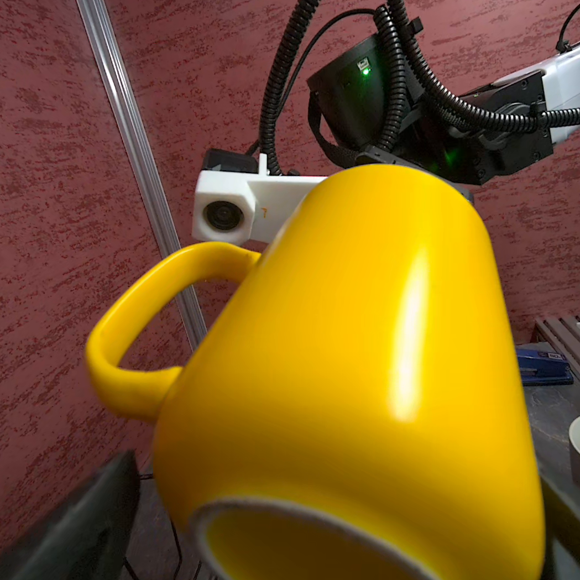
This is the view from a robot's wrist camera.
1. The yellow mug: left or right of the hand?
Right.
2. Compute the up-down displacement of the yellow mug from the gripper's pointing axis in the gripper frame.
0.047 metres up.
